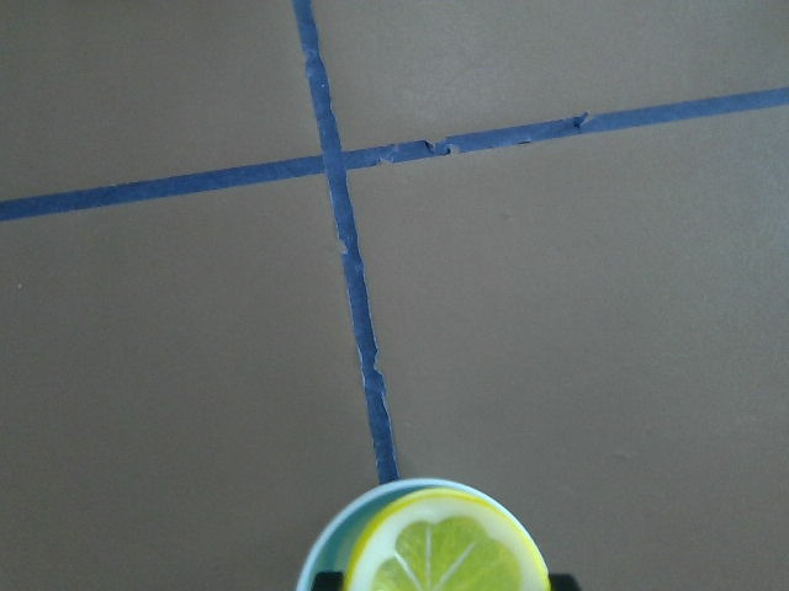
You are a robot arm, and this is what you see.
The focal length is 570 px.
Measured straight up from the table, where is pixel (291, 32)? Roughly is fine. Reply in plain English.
Its height is 0 mm.

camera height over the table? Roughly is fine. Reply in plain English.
The camera is at 265 mm.

